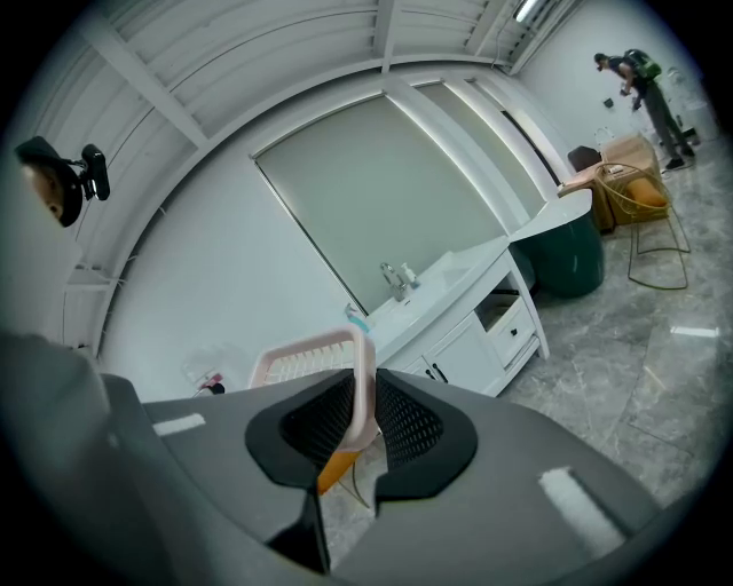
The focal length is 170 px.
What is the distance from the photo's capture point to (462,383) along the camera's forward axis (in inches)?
26.23

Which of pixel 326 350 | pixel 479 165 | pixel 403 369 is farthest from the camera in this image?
pixel 479 165

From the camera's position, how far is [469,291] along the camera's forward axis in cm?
65.3

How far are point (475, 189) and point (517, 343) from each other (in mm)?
1423

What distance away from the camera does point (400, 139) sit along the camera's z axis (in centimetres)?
130.9

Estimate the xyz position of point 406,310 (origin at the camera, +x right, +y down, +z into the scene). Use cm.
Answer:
(20.1, 12.2, 88.9)

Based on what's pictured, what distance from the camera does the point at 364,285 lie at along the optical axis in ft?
4.14

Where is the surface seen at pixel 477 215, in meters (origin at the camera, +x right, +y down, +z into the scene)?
(0.995, -0.654, 1.356)

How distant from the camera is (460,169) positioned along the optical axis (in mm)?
1357

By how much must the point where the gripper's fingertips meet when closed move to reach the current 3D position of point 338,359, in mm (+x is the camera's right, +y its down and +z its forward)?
(-15, 3, 20)

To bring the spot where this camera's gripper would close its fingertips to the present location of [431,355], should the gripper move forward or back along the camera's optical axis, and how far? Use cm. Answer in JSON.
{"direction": "forward", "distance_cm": 54.4}

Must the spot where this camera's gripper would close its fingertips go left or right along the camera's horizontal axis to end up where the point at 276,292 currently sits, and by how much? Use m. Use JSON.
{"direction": "left", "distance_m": 0.593}

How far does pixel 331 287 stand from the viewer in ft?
3.58

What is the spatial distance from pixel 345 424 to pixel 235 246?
1392 mm

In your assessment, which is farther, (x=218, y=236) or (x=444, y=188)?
(x=444, y=188)

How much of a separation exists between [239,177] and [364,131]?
1.17 metres

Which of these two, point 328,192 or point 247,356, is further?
point 328,192

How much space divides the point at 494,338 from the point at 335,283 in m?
0.93

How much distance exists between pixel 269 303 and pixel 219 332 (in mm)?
496

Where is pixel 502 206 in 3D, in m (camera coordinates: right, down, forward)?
(1.232, -0.742, 1.264)

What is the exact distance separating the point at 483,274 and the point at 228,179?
6.149 feet

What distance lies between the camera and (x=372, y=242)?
4.174 ft

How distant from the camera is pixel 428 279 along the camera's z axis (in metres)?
1.06

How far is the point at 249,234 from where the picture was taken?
3.474 ft

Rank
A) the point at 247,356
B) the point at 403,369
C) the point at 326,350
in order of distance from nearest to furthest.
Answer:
the point at 326,350 → the point at 403,369 → the point at 247,356

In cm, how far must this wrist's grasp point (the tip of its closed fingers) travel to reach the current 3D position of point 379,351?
54.8

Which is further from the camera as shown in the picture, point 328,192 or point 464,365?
point 328,192
